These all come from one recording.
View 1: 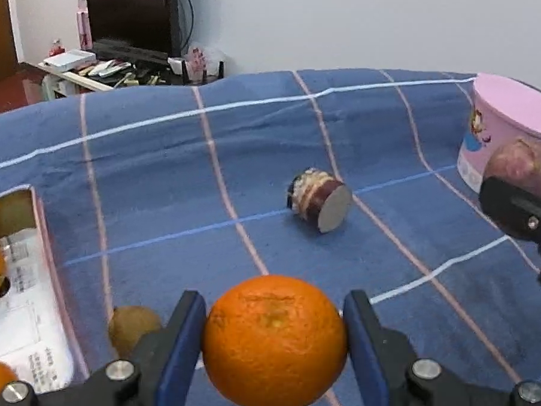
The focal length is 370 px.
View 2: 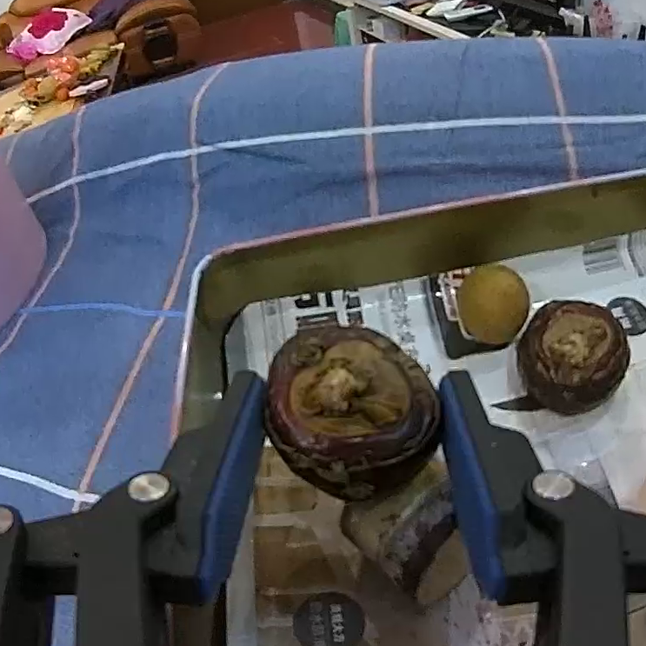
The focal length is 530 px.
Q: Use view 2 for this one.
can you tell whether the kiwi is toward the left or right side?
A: right
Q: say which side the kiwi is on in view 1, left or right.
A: left
